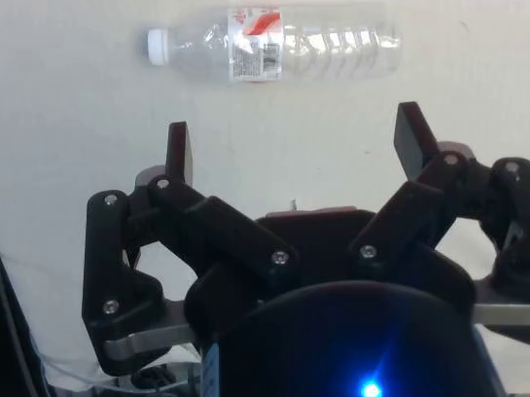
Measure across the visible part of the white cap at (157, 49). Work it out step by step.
True size ≈ 3.2 cm
Edge pixels: (157, 28), (158, 65)
Size in pixels = √((158 - 157)² + (65 - 28)²) = 37 px
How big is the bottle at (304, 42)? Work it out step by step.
True size ≈ 24.0 cm
Edge pixels: (148, 47), (399, 40)
Size in pixels = √((399 - 148)² + (47 - 40)²) = 251 px
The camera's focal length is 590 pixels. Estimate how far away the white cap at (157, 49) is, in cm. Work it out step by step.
Depth = focal length · true size / size in pixels = 590 · 3.2 / 37 = 51.0 cm
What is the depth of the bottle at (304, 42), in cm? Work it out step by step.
Depth = focal length · true size / size in pixels = 590 · 24.0 / 251 = 56.4 cm
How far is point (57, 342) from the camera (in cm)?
86.8
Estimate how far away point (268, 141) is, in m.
0.65
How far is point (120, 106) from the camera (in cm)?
62.2
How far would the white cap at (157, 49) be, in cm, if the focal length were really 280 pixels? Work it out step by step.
Depth = focal length · true size / size in pixels = 280 · 3.2 / 37 = 24.2 cm
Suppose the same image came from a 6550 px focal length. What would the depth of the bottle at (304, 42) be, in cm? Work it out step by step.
Depth = focal length · true size / size in pixels = 6550 · 24.0 / 251 = 626.3 cm
